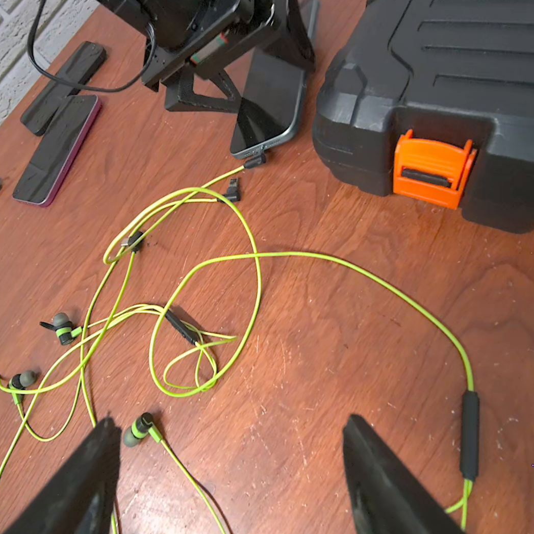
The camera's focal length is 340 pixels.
The forward offset of the black case at x=502, y=46 from the gripper's fingertips along the gripper's pointing direction is 117 millimeters.
The depth at the earbud at x=152, y=430 is 224 millimeters.
For a straight-on approach to the black case at x=502, y=46, shift the end effector 123 millimeters to the right and 92 millimeters up.
Compared with the fingertips, the earbud at x=152, y=430 sits off to the side by 53 millimeters to the left.
